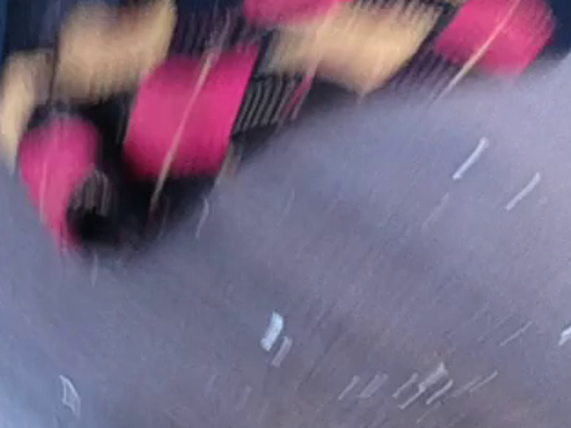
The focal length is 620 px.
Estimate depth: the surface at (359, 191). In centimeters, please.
I'd say 21.0 centimeters.
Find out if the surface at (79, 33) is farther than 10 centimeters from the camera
yes
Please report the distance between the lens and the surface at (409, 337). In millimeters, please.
Looks like 190 millimeters.
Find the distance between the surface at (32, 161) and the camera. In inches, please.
Approximately 7.1 inches.
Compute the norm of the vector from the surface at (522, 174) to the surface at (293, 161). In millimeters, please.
Approximately 87 millimeters.
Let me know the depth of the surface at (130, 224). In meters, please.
I'd estimate 0.187 meters.
